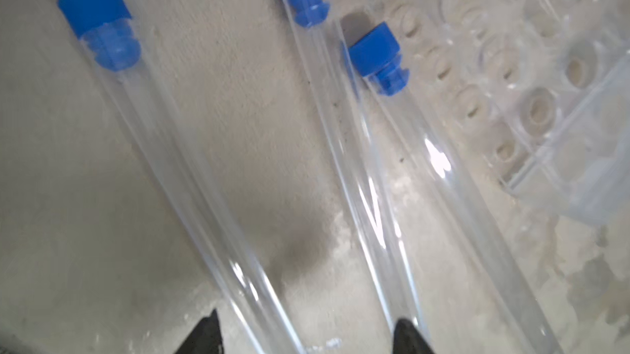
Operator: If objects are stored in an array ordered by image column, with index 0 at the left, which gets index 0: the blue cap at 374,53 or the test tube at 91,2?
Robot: The test tube
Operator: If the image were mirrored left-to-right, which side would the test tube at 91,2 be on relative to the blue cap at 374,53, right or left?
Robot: Right
